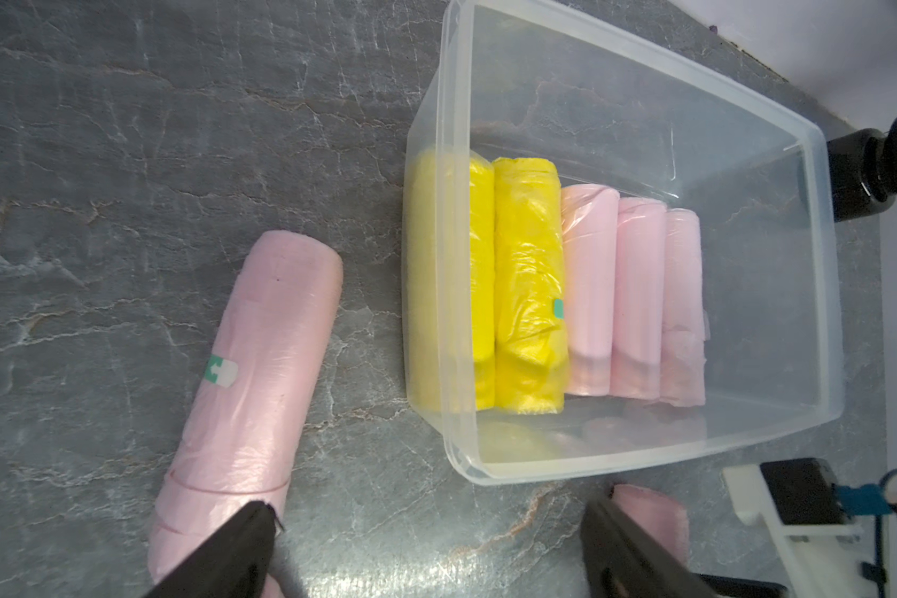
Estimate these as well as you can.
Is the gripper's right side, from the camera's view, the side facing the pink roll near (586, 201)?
yes

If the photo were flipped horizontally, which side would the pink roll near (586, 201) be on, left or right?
left

